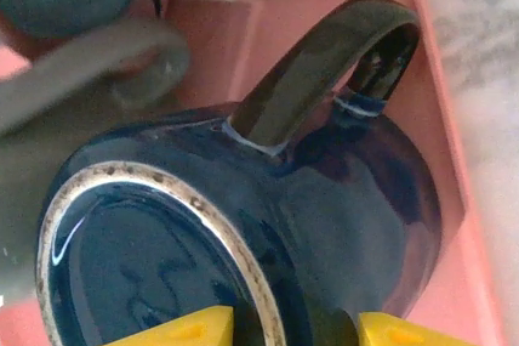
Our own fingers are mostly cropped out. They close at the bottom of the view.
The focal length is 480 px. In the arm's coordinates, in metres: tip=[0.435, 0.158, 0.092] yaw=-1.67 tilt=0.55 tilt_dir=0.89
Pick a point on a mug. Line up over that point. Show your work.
Mug: at (285, 206)
Going straight down, the gripper lands at: (297, 334)
Offset right in the image ≈ -0.002 m
Offset up in the image ≈ 0.026 m
Image right, in the arm's axes = (cos(yaw), sin(yaw)) = (cos(-1.67), sin(-1.67)) = (-0.099, -0.995)
Image up, in the arm's axes = (-sin(yaw), cos(yaw)) = (0.995, -0.099)
Move = offset right × image right + offset up × image up = -0.002 × (-0.099, -0.995) + 0.026 × (0.995, -0.099) = (0.026, -0.001) m
New position = tip + move = (0.435, 0.158) + (0.026, -0.001) = (0.461, 0.157) m
Distance to move = √(0.026² + (-0.001)²) = 0.026 m
Lined up before the move (within 0.02 m)? 0.026 ≥ 0.02, so no
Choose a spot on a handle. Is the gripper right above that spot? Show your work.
Handle: at (374, 30)
Going straight down, the gripper lands at: (297, 334)
Offset right in the image ≈ 0.007 m
Offset up in the image ≈ 0.059 m
Image right, in the arm's axes = (cos(yaw), sin(yaw)) = (cos(-1.67), sin(-1.67)) = (-0.099, -0.995)
Image up, in the arm's axes = (-sin(yaw), cos(yaw)) = (0.995, -0.099)
Move = offset right × image right + offset up × image up = 0.007 × (-0.099, -0.995) + 0.059 × (0.995, -0.099) = (0.058, -0.013) m
New position = tip + move = (0.435, 0.158) + (0.058, -0.013) = (0.493, 0.145) m
Distance to move = √(0.058² + (-0.013)²) = 0.059 m
Lined up (within 0.02 m)? 0.059 ≥ 0.02, so no
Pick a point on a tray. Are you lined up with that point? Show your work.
Tray: at (239, 37)
Going straight down, the gripper lands at: (297, 334)
Offset right in the image ≈ -0.062 m
Offset up in the image ≈ 0.065 m
Image right, in the arm's axes = (cos(yaw), sin(yaw)) = (cos(-1.67), sin(-1.67)) = (-0.099, -0.995)
Image up, in the arm's axes = (-sin(yaw), cos(yaw)) = (0.995, -0.099)
Move = offset right × image right + offset up × image up = -0.062 × (-0.099, -0.995) + 0.065 × (0.995, -0.099) = (0.071, 0.055) m
New position = tip + move = (0.435, 0.158) + (0.071, 0.055) = (0.506, 0.213) m
Distance to move = √(0.071² + 0.055²) = 0.090 m
Lined up (within 0.02 m)? 0.090 ≥ 0.02, so no
